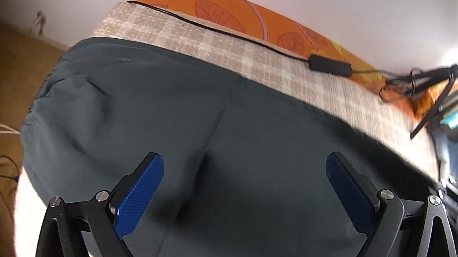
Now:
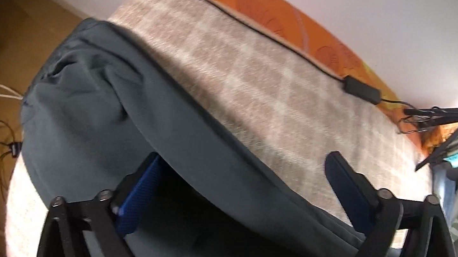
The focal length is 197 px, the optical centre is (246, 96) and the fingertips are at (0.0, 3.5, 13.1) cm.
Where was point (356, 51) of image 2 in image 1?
[321, 33]
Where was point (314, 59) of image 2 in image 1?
[275, 46]
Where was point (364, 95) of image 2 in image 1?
[333, 70]
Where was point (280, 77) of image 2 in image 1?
[240, 65]
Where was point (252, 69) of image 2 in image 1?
[211, 63]
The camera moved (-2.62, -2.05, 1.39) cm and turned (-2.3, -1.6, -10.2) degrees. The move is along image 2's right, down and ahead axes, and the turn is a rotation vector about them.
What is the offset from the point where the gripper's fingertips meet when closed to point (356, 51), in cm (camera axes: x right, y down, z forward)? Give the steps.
Match in image 1: (321, 33)
Lens distortion: too large to triangulate
Estimated depth: about 26.0 cm
Right of the camera: about 16.6 cm
Down from the camera: about -6.8 cm
Offset = (right, down, depth) - fingertips = (16.6, -6.8, 26.0) - (0.0, 3.5, 13.1) = (16.6, -10.3, 12.9) cm
Between the fingers? no
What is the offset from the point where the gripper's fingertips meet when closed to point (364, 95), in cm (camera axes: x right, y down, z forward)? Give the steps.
Match in image 1: (333, 70)
Lens distortion: too large to triangulate
Estimated depth: about 22.2 cm
Right of the camera: about 15.2 cm
Down from the camera: about -0.1 cm
Offset = (right, down, depth) - fingertips = (15.2, -0.1, 22.2) - (0.0, 3.5, 13.1) = (15.2, -3.6, 9.1) cm
Between the fingers? no
